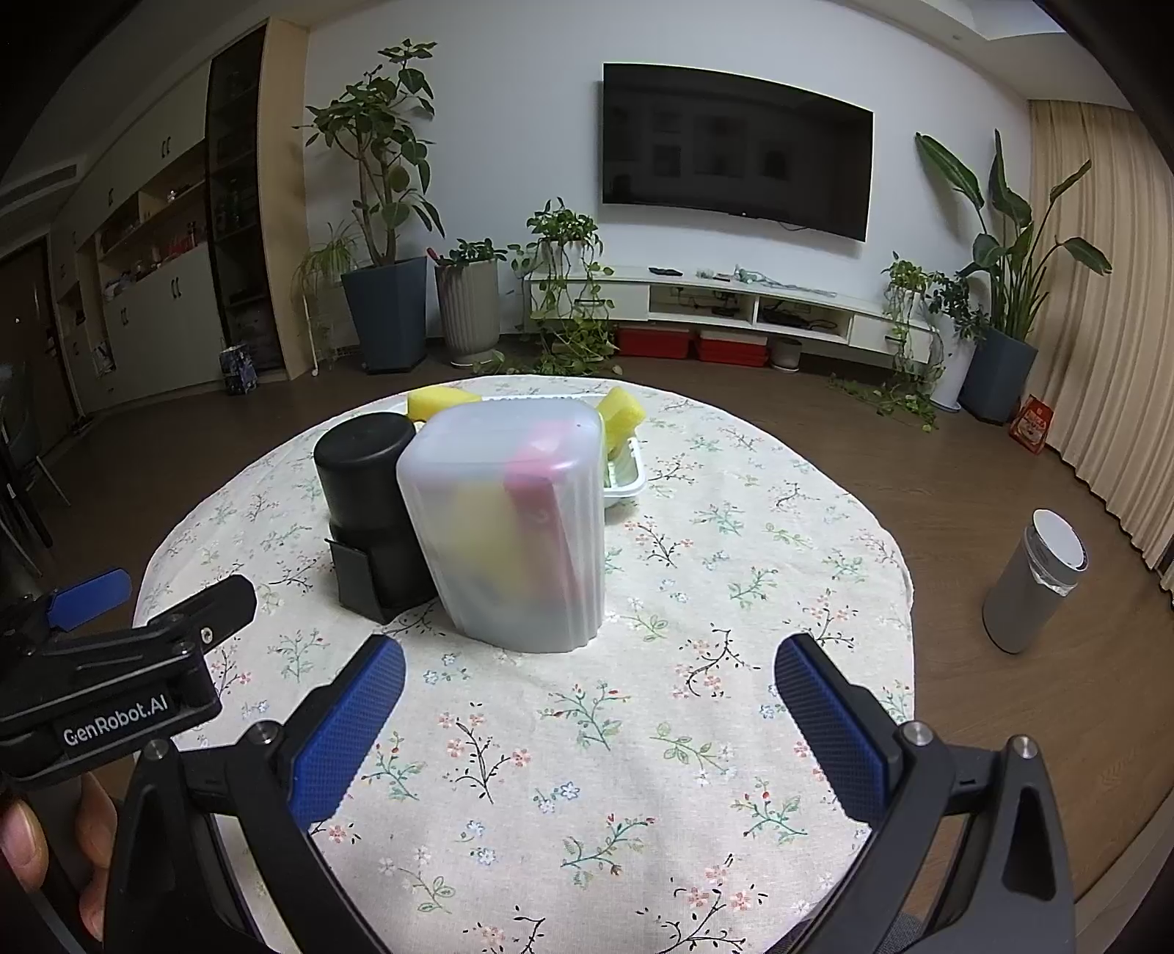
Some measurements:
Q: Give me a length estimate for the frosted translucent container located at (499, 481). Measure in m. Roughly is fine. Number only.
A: 0.15
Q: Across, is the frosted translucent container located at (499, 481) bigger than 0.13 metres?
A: nope
